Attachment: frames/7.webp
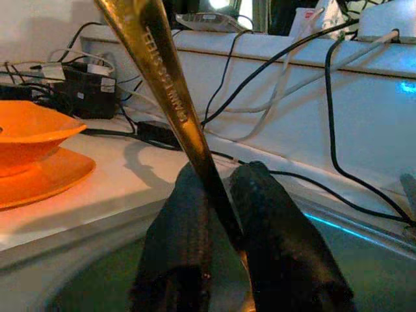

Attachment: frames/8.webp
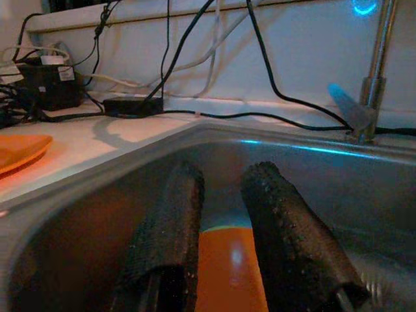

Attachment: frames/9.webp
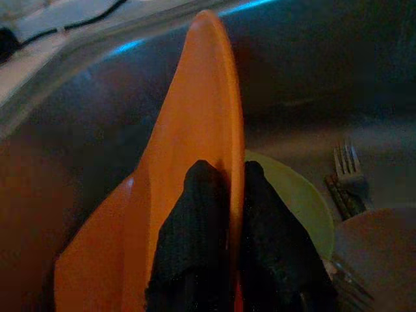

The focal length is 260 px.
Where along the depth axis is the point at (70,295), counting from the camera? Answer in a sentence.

The point at (70,295) has a depth from the camera of 22.0 cm.

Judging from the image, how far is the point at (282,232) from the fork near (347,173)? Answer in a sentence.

Measured in 3D, the distance from the point at (282,232) to the fork near (347,173) is 24.8 cm.

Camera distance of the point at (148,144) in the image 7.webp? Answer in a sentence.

Relative to the camera, the point at (148,144) in the image 7.webp sits at a depth of 52.1 cm.

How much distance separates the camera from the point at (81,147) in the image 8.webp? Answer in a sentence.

Relative to the camera, the point at (81,147) in the image 8.webp sits at a depth of 38.3 cm.

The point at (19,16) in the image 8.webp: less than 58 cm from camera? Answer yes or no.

No.

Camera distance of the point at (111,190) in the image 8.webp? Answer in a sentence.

The point at (111,190) in the image 8.webp is at a depth of 28.8 cm.

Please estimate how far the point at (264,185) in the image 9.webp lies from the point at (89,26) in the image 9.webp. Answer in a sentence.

The point at (264,185) in the image 9.webp and the point at (89,26) in the image 9.webp sit about 35.5 cm from each other.

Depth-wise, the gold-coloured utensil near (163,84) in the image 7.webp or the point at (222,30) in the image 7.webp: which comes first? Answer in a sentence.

Between the gold-coloured utensil near (163,84) in the image 7.webp and the point at (222,30) in the image 7.webp, the one more in the foreground is the gold-coloured utensil near (163,84) in the image 7.webp.

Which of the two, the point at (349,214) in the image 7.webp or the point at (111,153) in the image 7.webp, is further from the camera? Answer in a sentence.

As for the point at (349,214) in the image 7.webp and the point at (111,153) in the image 7.webp, the farther away is the point at (111,153) in the image 7.webp.

